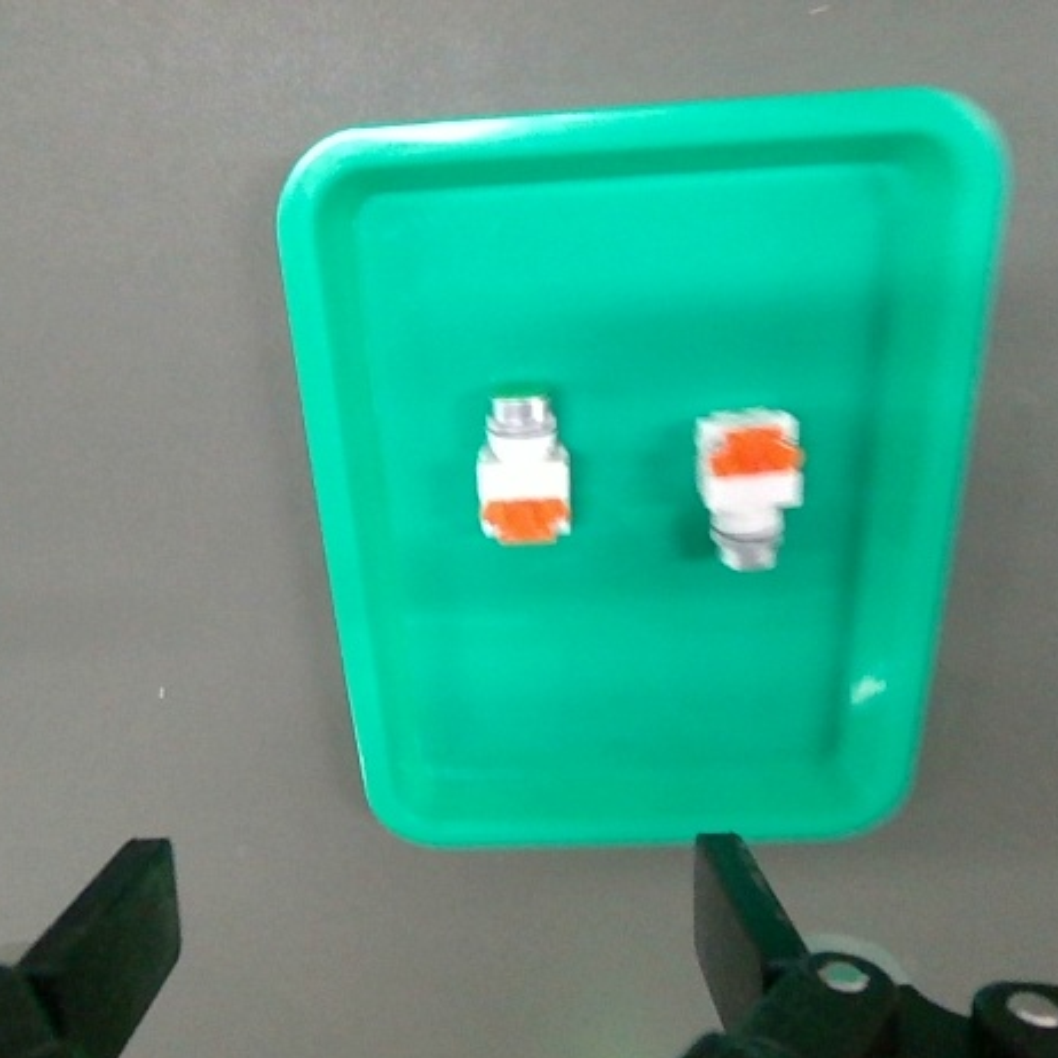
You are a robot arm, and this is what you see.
The estimated width of the green tray is 10.3 inches.
Relative to the camera, the green tray sits at a depth of 13.9 inches.
